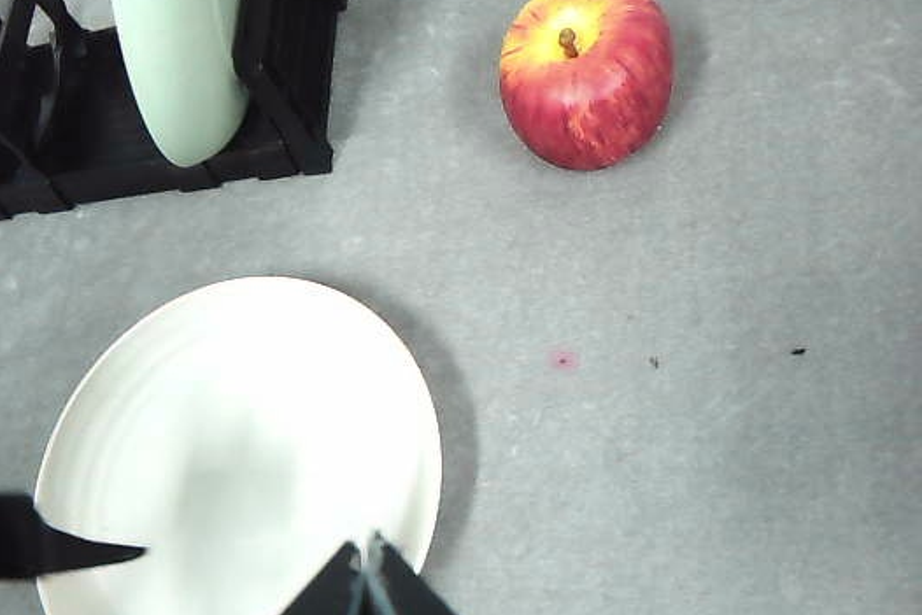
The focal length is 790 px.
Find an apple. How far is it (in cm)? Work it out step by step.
Pixel: (588, 72)
Edge pixels: (500, 79), (672, 79)
Span in pixels = 672 − 500 = 172 px
True span ≈ 6.9 cm
Depth = focal length × true span / span in pixels = 790 × 6.9 / 172 = 31.7 cm
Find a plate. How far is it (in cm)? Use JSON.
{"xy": [241, 463], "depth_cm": 38.0}
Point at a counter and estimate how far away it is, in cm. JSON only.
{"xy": [677, 516], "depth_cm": 30.8}
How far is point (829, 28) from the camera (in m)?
0.35
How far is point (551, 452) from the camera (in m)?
0.33
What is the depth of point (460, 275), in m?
0.37
